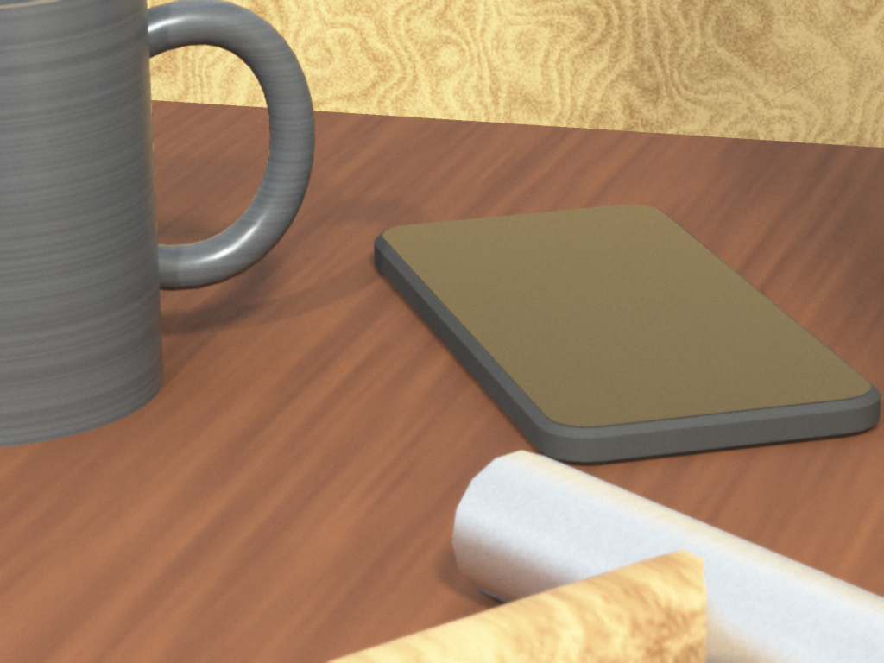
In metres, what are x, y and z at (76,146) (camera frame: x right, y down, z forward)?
(-0.074, -0.037, 0.701)

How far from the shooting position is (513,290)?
779mm

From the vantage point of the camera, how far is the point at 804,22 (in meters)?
1.170

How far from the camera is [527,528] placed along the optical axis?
1.998 feet

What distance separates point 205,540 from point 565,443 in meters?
0.079

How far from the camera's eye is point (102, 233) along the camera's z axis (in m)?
0.711

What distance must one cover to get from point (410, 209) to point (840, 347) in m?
0.147

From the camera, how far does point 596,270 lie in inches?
31.17

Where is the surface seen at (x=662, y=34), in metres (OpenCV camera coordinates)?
(0.075, -0.101, 1.186)

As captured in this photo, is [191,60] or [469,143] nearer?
[469,143]

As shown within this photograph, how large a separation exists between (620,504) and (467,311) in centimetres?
16.8

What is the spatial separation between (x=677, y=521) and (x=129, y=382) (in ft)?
0.559

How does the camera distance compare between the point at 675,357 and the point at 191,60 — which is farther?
the point at 191,60

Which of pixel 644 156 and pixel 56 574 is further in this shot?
pixel 644 156

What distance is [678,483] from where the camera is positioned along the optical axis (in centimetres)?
68.6

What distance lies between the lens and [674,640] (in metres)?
0.569

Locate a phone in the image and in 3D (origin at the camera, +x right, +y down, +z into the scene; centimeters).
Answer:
(621, 336), at (3.9, 0.1, 74.7)

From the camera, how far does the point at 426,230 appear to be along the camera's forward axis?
82.4 centimetres
